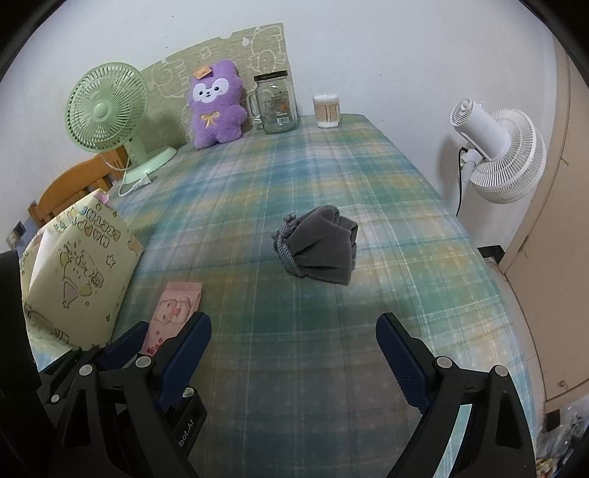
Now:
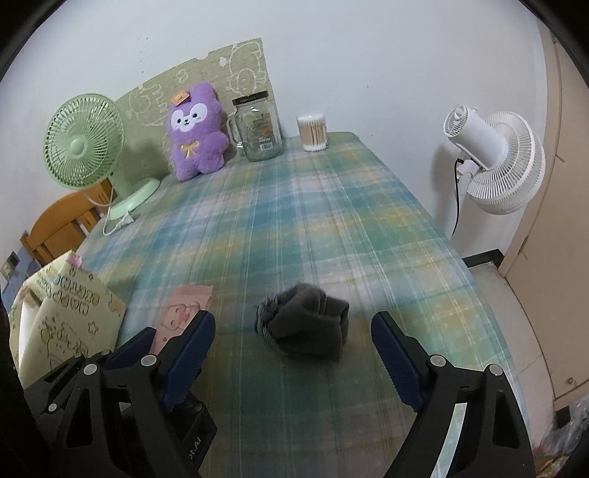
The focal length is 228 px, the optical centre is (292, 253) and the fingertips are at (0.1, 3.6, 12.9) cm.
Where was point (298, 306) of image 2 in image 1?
[316, 215]
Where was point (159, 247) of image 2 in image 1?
[178, 200]
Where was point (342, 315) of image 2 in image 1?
[352, 231]
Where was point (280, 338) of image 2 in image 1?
[297, 253]
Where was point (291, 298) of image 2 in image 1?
[309, 214]
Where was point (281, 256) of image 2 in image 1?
[296, 203]
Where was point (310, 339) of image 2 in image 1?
[325, 250]
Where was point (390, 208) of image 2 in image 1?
[395, 174]
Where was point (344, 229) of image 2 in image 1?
[352, 187]
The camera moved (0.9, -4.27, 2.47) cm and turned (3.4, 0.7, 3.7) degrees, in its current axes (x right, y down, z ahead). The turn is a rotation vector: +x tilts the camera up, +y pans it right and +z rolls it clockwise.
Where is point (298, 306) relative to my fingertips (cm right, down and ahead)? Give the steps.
Same point in image 1: (316, 215)
Lens distortion: small
With the camera's turn undone = (316, 215) rotated by (-3.4, -0.7, -3.7) degrees = (311, 227)
Shift in y = 227 - 306 = -79 px
Pixels from centre = 227 - 253 = -26 px
Depth = (focal length * move down - pixels from centre * move ahead) / shift = (228 * (-4.27) - (-26) * 2.47) / (-79) = (-973.56 - (-64.22)) / (-79) = -909.34 / (-79) = 11.5 cm
Right of the camera = (x - centre x) * depth / focal length = (298 - 292) * 11.5 / 228 = 0.3 cm
Down from the camera = (y - centre y) * depth / focal length = (306 - 253) * 11.5 / 228 = 2.7 cm
From the fingertips = (right, down, depth) - fingertips = (0.3, 2.7, 11.5) - (0.1, 3.6, 12.9) = (0.2, -0.9, -1.4) cm
Would the fingertips close on that exact spot? maybe
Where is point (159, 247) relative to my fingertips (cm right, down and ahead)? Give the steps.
Same point in image 1: (178, 200)
Lens distortion: too large to triangulate
Depth by eye: about 28.3 cm
Right of the camera: about -18.9 cm
Down from the camera: about -0.8 cm
From the fingertips = (right, down, depth) - fingertips = (-18.9, -0.8, 28.3) - (0.1, 3.6, 12.9) = (-19.0, -4.4, 15.4) cm
Would the fingertips close on that exact spot? no
